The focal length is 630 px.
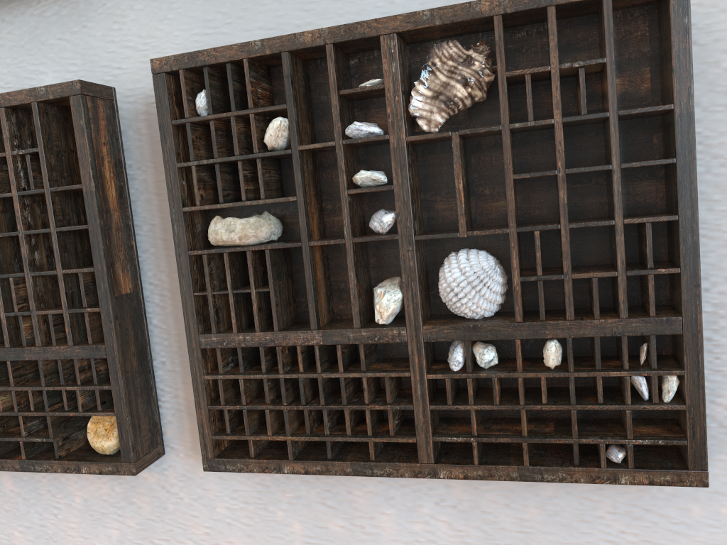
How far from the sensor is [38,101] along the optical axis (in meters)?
0.64

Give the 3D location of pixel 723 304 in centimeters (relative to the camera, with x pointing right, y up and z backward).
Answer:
(32, -3, -55)

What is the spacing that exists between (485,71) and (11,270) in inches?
21.7

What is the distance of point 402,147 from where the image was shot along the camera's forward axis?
0.55m

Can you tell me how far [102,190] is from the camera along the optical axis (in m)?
0.65

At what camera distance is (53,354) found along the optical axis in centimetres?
68

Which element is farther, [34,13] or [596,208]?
[34,13]

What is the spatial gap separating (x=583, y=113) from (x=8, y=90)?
648 millimetres

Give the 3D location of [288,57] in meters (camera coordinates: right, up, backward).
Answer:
(-0.07, 0.19, -0.56)

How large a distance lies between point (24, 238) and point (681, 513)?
0.71 metres

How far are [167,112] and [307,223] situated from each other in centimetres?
17

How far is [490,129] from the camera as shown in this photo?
524mm

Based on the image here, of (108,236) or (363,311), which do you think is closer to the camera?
(363,311)

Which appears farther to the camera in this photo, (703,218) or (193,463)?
(193,463)

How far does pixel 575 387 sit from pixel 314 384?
0.82 ft

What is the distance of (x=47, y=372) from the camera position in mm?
691

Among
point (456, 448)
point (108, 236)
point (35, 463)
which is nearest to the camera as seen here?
point (456, 448)

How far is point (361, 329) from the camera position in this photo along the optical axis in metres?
0.58

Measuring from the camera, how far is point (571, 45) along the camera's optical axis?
546mm

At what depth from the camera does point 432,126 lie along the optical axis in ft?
1.79

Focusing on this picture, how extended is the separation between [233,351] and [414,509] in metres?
0.25

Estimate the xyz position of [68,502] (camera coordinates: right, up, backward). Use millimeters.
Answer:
(-360, -286, -769)

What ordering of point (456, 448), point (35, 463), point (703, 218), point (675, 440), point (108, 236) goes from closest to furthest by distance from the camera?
point (675, 440)
point (703, 218)
point (456, 448)
point (108, 236)
point (35, 463)
